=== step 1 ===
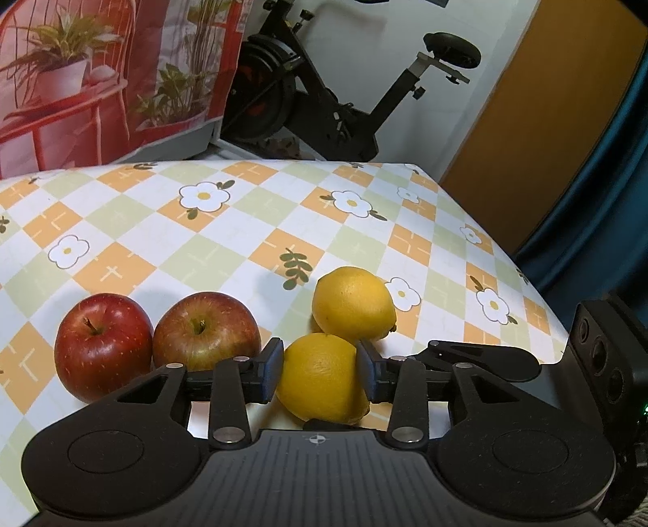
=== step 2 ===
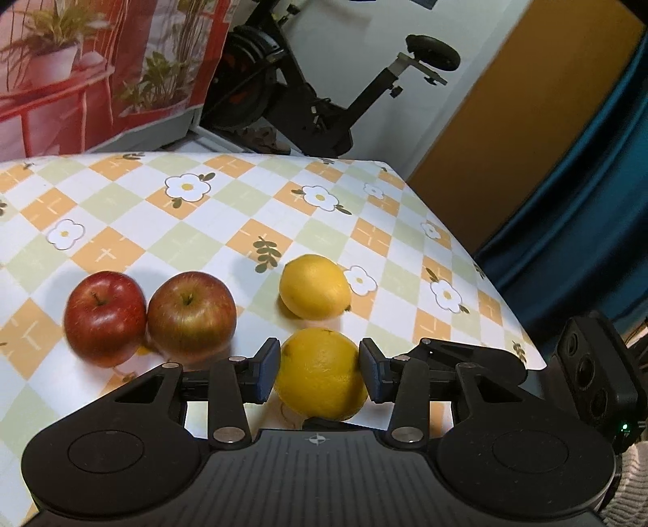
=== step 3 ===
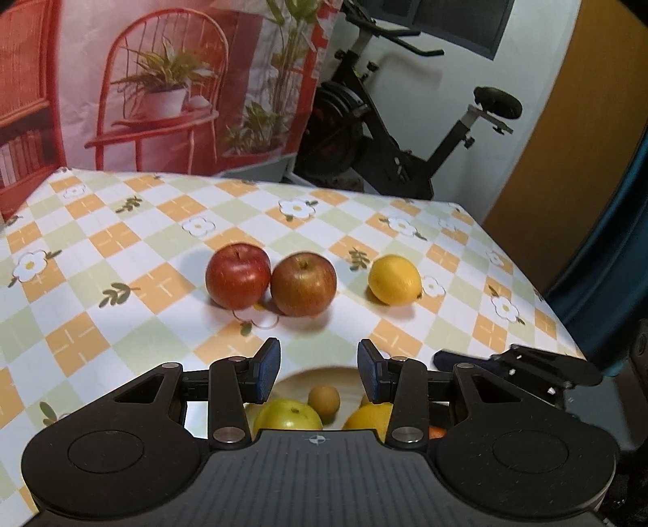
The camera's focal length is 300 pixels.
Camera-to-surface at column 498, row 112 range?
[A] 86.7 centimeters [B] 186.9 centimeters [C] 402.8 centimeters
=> [A]
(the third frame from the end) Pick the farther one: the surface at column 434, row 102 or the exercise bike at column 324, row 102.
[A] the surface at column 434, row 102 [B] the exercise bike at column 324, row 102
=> [A]
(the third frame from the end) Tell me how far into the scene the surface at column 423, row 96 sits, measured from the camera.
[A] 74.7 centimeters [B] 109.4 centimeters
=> [B]
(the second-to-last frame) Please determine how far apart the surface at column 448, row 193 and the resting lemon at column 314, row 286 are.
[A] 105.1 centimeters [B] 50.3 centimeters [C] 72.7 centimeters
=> [C]
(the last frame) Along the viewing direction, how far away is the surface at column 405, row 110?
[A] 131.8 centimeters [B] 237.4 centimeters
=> [A]
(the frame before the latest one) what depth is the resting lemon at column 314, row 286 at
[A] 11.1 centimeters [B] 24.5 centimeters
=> [B]
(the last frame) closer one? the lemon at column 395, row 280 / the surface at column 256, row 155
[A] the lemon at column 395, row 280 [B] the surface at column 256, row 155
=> [A]
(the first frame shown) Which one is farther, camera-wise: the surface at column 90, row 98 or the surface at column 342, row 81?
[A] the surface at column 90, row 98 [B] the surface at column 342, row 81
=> [B]
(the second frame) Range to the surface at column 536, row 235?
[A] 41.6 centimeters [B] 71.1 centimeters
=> [B]
